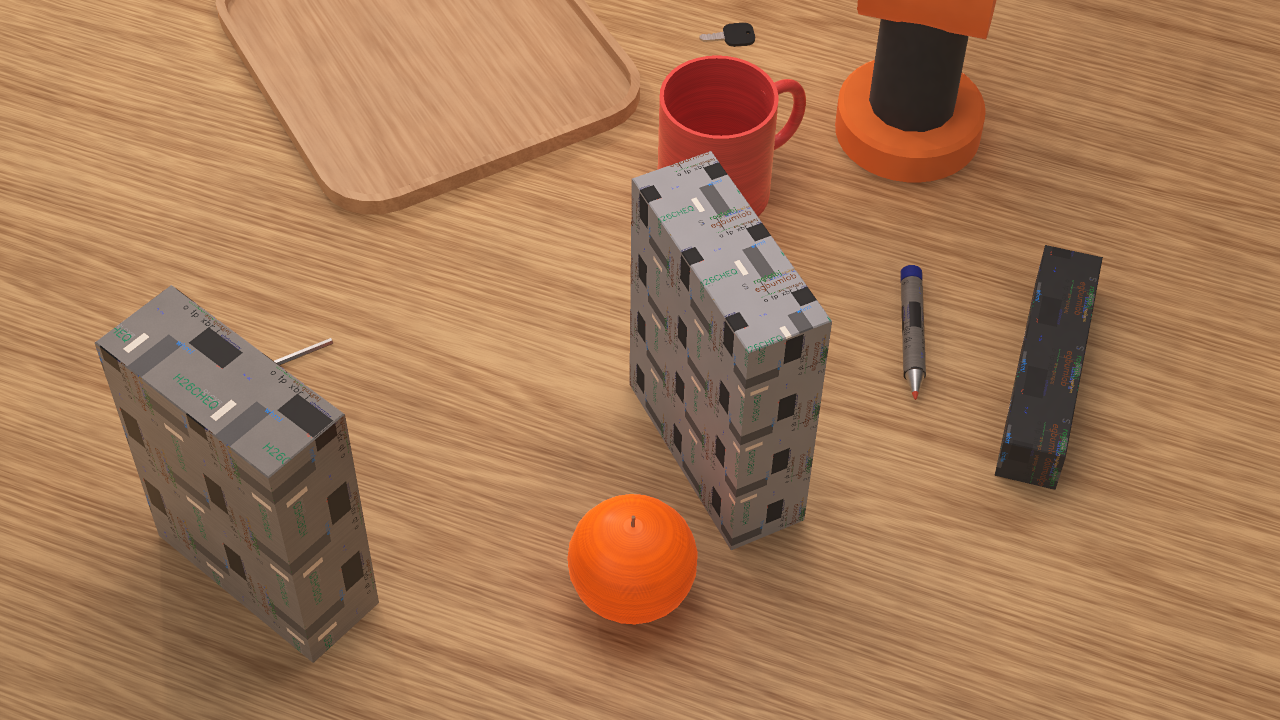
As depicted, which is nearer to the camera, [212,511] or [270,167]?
[212,511]

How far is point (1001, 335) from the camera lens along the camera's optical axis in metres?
1.417

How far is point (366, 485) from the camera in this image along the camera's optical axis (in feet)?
4.356

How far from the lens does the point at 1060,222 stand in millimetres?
1487

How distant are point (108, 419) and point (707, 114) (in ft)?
1.652

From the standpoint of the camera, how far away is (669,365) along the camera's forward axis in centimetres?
128.0

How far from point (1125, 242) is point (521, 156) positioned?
470 millimetres

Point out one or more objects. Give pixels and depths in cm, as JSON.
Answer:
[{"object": "marker", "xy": [913, 327], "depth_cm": 139.9}]

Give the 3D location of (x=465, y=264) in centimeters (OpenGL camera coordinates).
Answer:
(-13.1, 7.2, -145.3)

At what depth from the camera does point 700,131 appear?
4.951 feet

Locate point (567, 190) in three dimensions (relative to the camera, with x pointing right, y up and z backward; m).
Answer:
(-0.056, 0.132, -1.502)

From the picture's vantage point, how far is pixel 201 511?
3.940ft

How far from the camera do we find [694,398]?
49.42 inches

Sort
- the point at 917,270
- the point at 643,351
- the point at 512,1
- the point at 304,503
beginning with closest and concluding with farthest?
the point at 304,503 < the point at 643,351 < the point at 917,270 < the point at 512,1

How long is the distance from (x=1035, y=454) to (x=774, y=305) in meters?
0.261

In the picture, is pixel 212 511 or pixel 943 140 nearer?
pixel 212 511

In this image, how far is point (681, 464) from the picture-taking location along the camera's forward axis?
4.375 feet

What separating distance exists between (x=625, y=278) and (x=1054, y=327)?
316mm
